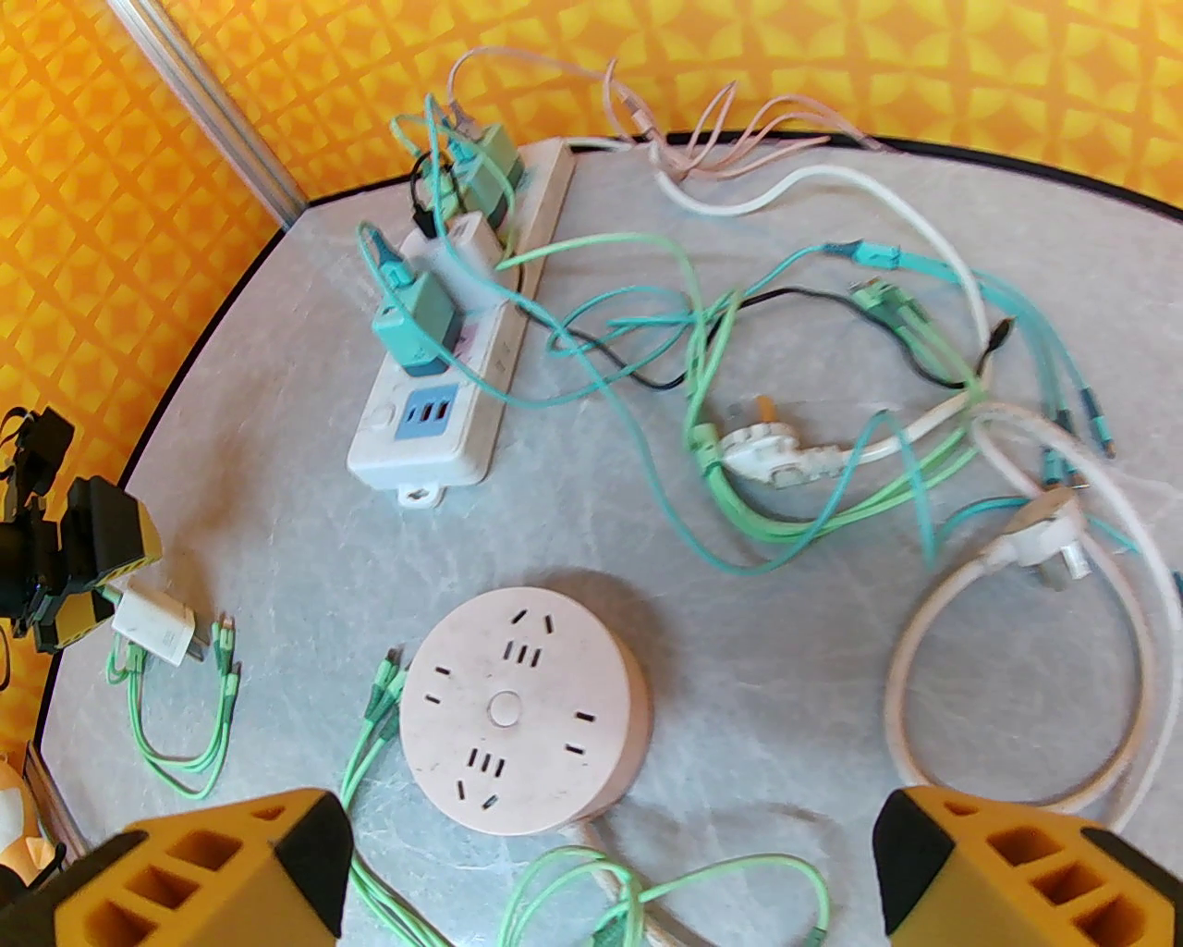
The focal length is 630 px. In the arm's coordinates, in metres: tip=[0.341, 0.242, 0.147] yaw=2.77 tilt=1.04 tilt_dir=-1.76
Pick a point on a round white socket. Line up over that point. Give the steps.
Round white socket: at (528, 708)
Spot straight below the gripper: (711, 819)
Error right in the picture ≈ -0.065 m
Error up in the picture ≈ 0.045 m
Picture right, in the arm's axes = (cos(yaw), sin(yaw)) = (cos(2.77), sin(2.77)) = (-0.932, 0.363)
Picture up, in the arm's axes = (-sin(yaw), cos(yaw)) = (-0.363, -0.932)
Move = error right · picture right + error up · picture up = -0.065 · (-0.932, 0.363) + 0.045 · (-0.363, -0.932) = (0.044, -0.066) m
New position = tip + move = (0.341, 0.242) + (0.044, -0.066) = (0.385, 0.176) m
Length of the move = √(0.044² + (-0.066)²) = 0.079 m
Lined up before the move (within 0.02 m)? 0.079 ≥ 0.02, so no
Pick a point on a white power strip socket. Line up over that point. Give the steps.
White power strip socket: at (425, 438)
Spot straight below the gripper: (711, 819)
Error right in the picture ≈ -0.126 m
Error up in the picture ≈ 0.182 m
Picture right, in the arm's axes = (cos(yaw), sin(yaw)) = (cos(2.77), sin(2.77)) = (-0.932, 0.363)
Picture up, in the arm's axes = (-sin(yaw), cos(yaw)) = (-0.363, -0.932)
Move = error right · picture right + error up · picture up = -0.126 · (-0.932, 0.363) + 0.182 · (-0.363, -0.932) = (0.051, -0.215) m
New position = tip + move = (0.341, 0.242) + (0.051, -0.215) = (0.392, 0.027) m
Length of the move = √(0.051² + (-0.215)²) = 0.221 m
Lined up before the move (within 0.02 m)? 0.221 ≥ 0.02, so no
